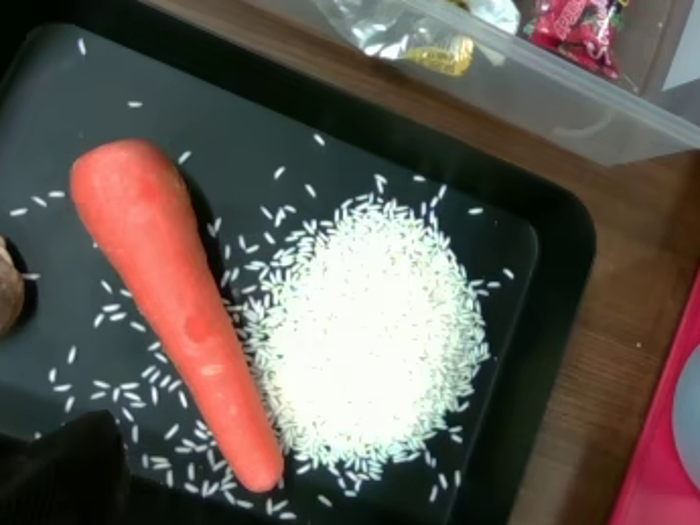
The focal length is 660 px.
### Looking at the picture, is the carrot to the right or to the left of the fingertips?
left

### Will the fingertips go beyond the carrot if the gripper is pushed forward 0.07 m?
no

